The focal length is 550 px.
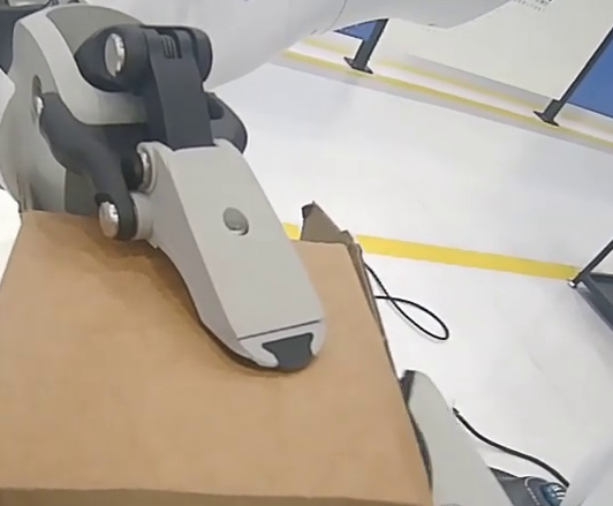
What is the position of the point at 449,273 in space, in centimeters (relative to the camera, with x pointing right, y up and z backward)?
(47.6, -7.7, -202.0)

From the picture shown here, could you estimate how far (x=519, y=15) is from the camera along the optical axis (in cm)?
358.0

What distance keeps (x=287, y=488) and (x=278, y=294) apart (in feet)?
0.124

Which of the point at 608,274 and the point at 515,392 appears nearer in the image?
the point at 515,392

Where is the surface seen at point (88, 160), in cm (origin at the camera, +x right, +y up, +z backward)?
(-4.6, 2.1, -11.8)

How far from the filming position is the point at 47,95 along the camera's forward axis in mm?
126

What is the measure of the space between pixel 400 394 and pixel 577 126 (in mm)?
4419

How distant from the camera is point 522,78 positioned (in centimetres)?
388.2

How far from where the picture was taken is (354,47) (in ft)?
11.130

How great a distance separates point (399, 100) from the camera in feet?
10.463

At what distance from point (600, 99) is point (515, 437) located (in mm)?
3171

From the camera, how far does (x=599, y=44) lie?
3.806m

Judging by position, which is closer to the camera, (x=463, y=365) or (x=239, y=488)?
(x=239, y=488)

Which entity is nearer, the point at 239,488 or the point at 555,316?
the point at 239,488

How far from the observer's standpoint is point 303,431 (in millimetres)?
94

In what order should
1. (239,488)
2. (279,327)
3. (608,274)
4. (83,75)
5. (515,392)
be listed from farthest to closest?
(608,274) > (515,392) > (83,75) > (279,327) > (239,488)

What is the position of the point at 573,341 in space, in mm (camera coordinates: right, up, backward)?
(875, -300, -1999)

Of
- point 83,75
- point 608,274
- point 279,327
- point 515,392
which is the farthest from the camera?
point 608,274

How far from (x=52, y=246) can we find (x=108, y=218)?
0.015m

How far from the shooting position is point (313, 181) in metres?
2.172

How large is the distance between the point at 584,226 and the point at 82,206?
2982mm

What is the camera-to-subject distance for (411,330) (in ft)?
5.523

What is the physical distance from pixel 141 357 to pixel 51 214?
0.050m
